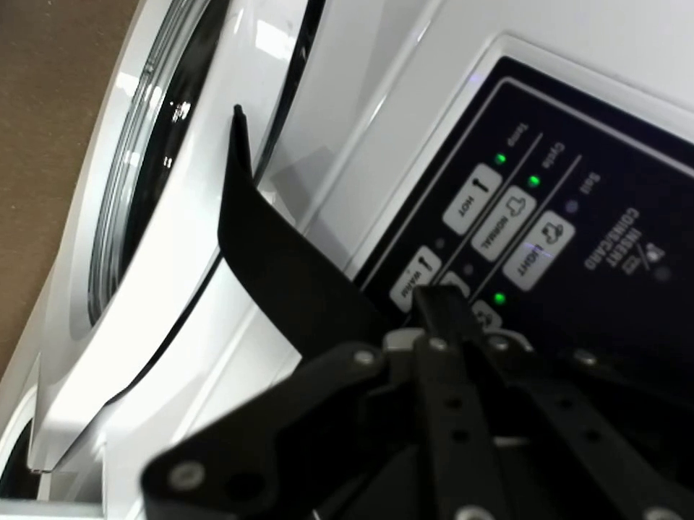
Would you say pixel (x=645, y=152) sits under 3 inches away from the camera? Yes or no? no
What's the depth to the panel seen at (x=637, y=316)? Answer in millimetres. The depth of the panel seen at (x=637, y=316) is 135 millimetres.
